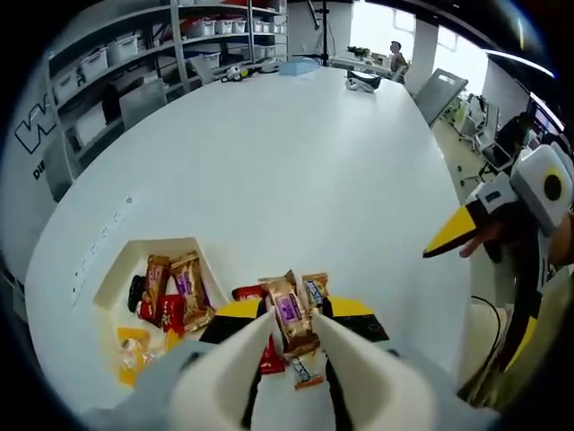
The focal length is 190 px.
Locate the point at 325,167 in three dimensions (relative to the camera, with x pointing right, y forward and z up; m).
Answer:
(0.056, 0.307, 0.080)

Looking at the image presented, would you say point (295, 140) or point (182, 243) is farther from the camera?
point (295, 140)

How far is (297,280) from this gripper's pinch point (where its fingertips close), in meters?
0.06

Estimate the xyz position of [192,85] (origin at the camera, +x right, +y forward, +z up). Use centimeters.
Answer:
(-118.0, 163.6, 154.4)

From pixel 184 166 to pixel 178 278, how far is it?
244 millimetres

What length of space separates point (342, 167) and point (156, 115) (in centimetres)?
84.6

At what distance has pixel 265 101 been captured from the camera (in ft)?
1.76

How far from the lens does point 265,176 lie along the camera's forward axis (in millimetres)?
294

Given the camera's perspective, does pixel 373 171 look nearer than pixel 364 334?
No

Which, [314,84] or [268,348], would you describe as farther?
[314,84]

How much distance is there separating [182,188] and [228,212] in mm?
113

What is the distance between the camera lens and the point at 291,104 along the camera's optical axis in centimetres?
51.2

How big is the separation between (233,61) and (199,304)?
3.48 meters

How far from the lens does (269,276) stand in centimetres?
19.4

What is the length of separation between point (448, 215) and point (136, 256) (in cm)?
48.2

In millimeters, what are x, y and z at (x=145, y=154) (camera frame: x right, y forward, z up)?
(-386, 374, 160)

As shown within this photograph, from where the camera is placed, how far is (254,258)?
208mm

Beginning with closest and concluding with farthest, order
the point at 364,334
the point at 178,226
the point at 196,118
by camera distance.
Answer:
1. the point at 364,334
2. the point at 178,226
3. the point at 196,118

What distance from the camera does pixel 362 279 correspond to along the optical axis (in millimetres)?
189

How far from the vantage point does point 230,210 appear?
0.25m

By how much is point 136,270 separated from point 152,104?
163.2cm

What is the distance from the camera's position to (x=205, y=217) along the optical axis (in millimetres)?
243

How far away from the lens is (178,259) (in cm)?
18.7

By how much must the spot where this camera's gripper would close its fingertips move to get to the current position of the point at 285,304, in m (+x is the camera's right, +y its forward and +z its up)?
(-0.003, 0.036, -0.031)

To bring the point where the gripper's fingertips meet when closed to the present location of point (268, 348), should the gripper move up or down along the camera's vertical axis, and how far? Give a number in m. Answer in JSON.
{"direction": "down", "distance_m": 0.067}

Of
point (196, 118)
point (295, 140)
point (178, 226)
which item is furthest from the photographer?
point (196, 118)

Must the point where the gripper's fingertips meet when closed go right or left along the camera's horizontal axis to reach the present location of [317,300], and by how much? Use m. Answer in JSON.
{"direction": "right", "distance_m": 0.027}
